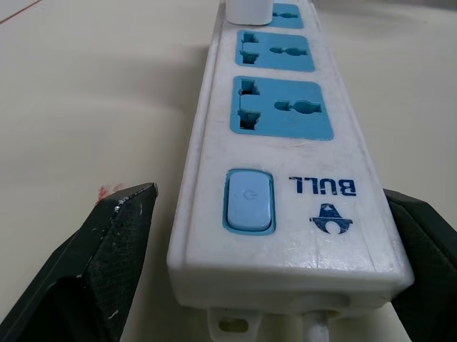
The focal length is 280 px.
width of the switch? About 13 mm.
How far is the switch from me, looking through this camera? About 71 mm.
